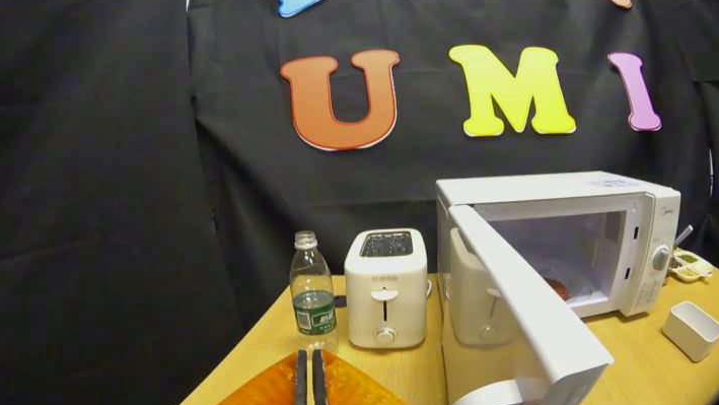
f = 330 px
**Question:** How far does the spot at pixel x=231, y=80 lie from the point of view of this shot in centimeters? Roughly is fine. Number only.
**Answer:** 75

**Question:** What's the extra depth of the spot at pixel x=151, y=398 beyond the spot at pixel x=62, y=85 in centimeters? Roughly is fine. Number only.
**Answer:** 14

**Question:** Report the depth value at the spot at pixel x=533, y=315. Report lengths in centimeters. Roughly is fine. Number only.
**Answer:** 13

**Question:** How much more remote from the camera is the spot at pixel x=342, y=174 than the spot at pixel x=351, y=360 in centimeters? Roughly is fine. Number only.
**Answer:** 38

